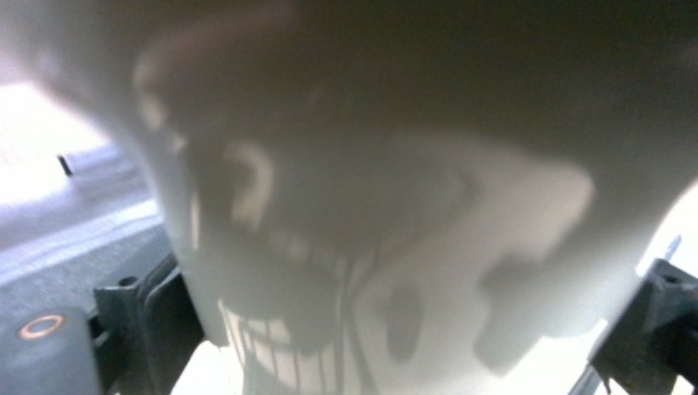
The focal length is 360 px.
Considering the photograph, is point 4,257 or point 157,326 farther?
point 4,257

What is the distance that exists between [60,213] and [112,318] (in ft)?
5.95

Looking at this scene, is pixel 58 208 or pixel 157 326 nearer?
pixel 157 326

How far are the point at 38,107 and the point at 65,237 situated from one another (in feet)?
1.66

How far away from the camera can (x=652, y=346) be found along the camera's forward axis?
6.8 cm

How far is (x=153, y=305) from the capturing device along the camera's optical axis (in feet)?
0.22

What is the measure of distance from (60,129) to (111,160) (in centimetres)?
73.7

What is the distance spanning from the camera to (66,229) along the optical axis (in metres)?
1.38

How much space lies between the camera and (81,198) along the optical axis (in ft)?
5.09

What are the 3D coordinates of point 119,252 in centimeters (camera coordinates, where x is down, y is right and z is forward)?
(19.8, -83.1, 128.2)

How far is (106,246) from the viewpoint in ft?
4.30

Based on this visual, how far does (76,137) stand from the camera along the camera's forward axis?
47.20 inches

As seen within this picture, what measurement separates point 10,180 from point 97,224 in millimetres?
664

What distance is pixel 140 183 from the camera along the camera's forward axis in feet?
5.45

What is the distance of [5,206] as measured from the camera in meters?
1.49

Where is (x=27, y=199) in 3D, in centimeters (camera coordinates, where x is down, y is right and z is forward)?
(0.9, -139.5, 153.6)

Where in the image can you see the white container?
(387, 204)
